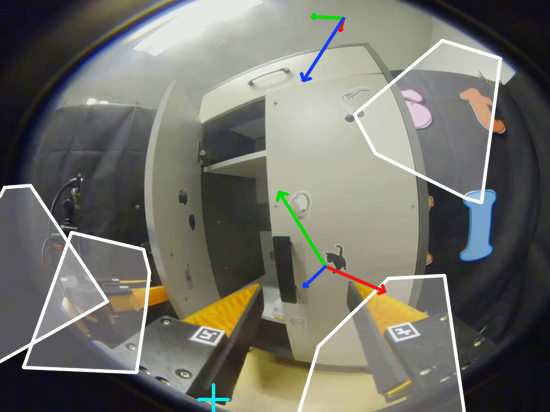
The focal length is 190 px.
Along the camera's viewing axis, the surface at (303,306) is 29.1 cm out.
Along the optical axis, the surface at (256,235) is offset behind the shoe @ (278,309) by 27.3 cm.
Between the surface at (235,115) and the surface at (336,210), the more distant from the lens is the surface at (235,115).
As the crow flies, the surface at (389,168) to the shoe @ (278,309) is 46.1 cm.
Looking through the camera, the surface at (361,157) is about 23.6 cm away.
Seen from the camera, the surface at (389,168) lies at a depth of 21.6 cm.
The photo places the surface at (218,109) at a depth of 42.1 cm.
